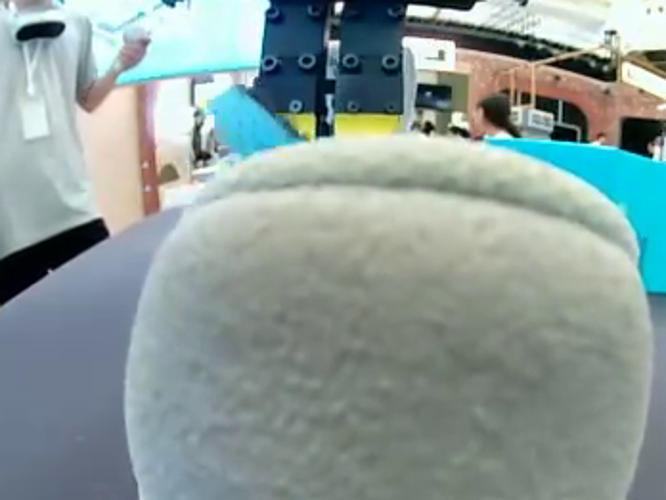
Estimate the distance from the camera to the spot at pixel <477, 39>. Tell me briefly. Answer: Looks like 5.279 m.
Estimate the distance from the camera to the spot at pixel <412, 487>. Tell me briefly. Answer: Looks like 0.035 m.
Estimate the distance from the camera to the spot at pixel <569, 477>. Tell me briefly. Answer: Looks like 0.034 m.
